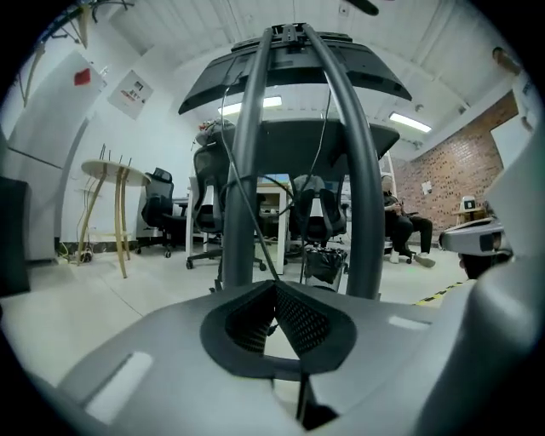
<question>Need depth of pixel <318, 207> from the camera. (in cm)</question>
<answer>The camera is 100.8cm from pixel <318, 207>.</answer>
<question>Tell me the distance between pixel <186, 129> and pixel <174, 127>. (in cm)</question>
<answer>Roughly 37.9cm in a straight line.</answer>
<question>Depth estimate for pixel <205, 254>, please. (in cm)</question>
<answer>The camera is 104.5cm from pixel <205, 254>.</answer>
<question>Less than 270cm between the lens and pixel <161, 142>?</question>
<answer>yep</answer>
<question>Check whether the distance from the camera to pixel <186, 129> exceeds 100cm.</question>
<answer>yep</answer>
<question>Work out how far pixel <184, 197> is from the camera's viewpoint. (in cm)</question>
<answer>I'd say 165.7cm.</answer>
